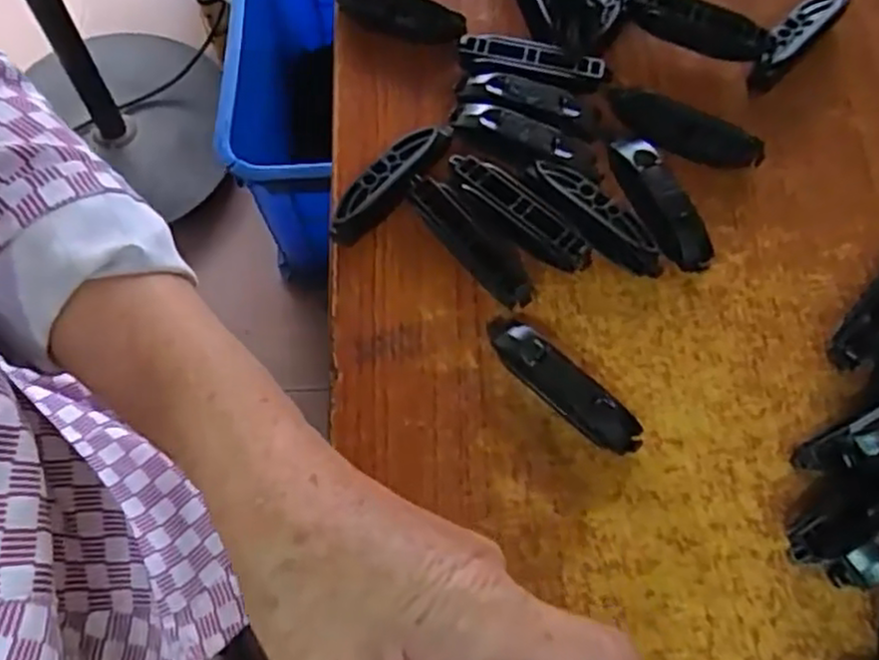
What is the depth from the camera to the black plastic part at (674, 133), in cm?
36.5
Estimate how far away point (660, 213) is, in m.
0.34
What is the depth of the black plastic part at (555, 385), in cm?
31.9
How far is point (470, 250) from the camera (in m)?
0.33
